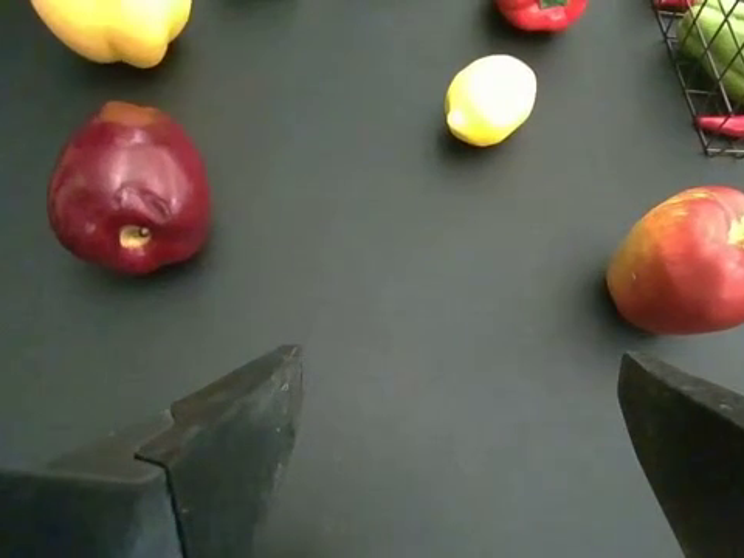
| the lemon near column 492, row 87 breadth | 6.5 cm. |
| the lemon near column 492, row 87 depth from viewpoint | 30.2 cm. |
